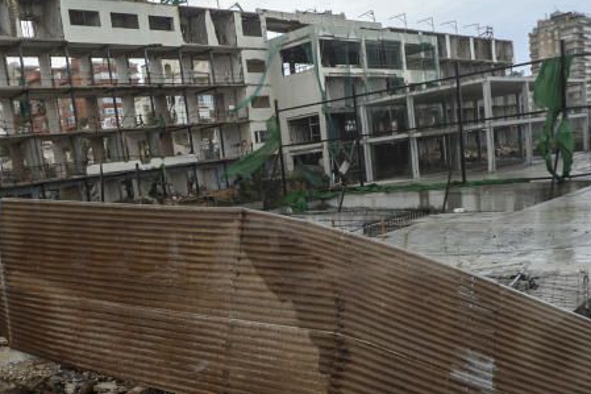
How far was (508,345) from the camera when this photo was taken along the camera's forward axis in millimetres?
4059

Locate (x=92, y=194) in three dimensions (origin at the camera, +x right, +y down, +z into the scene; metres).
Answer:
(-13.65, -0.22, 39.91)

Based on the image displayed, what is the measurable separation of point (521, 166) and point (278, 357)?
31.9 m

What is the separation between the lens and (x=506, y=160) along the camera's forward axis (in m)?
41.5

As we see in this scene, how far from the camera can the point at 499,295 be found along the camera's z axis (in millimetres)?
4103

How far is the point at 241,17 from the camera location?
1961 inches

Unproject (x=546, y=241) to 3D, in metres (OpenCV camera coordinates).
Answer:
(3.71, 0.73, 10.08)

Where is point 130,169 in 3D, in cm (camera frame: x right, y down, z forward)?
(-1108, -186, 4034)

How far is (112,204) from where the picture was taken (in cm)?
449

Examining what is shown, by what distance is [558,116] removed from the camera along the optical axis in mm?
18863

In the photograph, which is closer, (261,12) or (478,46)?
(261,12)

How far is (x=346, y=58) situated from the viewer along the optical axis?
158 feet

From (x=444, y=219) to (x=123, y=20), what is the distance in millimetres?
32713

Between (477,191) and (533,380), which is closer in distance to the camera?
(533,380)

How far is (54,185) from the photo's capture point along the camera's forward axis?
119ft

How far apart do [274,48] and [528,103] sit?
20.2 m

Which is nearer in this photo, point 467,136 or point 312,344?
point 312,344

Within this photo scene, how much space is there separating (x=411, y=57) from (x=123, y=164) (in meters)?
28.0

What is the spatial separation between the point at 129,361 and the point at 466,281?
96.5 inches

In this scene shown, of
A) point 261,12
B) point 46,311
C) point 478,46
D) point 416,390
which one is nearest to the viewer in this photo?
point 416,390

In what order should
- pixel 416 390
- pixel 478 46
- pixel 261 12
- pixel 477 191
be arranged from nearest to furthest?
pixel 416 390, pixel 477 191, pixel 261 12, pixel 478 46

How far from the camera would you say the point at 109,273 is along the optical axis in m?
4.53

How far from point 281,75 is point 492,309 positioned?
4565 cm
